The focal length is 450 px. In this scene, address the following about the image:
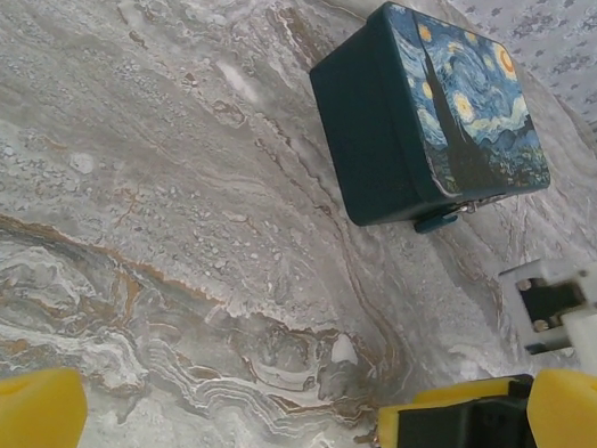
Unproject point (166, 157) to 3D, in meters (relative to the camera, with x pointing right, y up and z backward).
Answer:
(-0.069, 0.035, -0.236)

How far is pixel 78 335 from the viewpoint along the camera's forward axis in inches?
7.35

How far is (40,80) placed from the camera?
8.13 inches

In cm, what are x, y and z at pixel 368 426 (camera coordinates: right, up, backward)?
(4.2, -12.3, -26.9)

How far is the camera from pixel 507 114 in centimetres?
34.3

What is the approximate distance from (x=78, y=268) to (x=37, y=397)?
126 millimetres

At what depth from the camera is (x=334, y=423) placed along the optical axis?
0.836ft

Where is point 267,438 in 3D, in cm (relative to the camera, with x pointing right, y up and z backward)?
(-1.6, -10.9, -22.6)

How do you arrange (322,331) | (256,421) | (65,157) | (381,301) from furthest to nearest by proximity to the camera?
(381,301), (322,331), (256,421), (65,157)

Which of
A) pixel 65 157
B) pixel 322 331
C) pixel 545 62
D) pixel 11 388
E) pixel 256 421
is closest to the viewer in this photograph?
pixel 11 388

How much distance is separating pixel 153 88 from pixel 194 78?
2.8 cm

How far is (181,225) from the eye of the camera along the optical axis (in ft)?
0.755

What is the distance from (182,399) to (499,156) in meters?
0.257

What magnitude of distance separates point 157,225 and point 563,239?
50.3 cm

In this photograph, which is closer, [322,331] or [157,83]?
[157,83]

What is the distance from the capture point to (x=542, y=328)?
19.4 centimetres

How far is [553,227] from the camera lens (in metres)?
0.529

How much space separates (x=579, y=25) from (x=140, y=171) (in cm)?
63.2

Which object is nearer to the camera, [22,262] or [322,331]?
[22,262]

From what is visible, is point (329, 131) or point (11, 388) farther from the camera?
point (329, 131)

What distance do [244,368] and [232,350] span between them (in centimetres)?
1.1

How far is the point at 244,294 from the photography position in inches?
9.52

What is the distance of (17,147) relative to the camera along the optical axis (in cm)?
19.2
